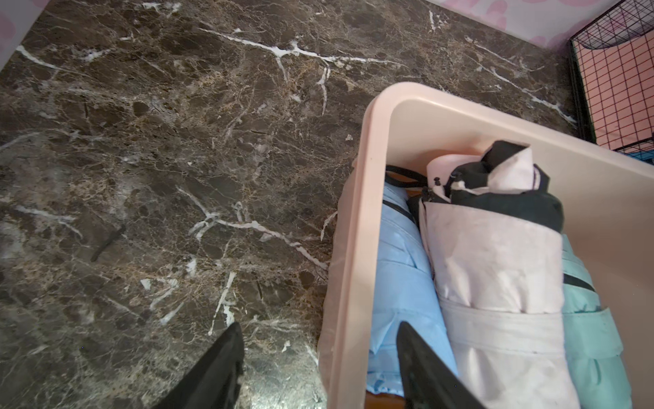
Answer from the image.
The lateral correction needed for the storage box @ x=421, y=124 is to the right.
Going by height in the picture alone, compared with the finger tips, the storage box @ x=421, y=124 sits higher.
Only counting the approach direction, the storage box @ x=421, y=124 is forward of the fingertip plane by 102 millimeters.
